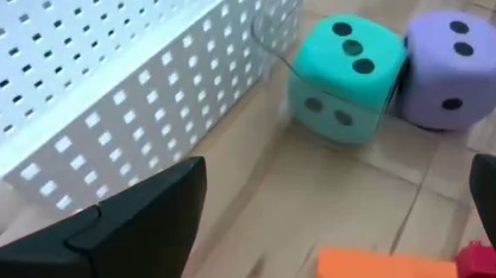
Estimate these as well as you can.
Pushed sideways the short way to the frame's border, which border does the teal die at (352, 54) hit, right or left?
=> Right.
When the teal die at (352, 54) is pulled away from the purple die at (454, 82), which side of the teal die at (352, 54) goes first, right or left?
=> Left.
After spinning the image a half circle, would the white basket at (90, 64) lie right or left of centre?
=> Right.
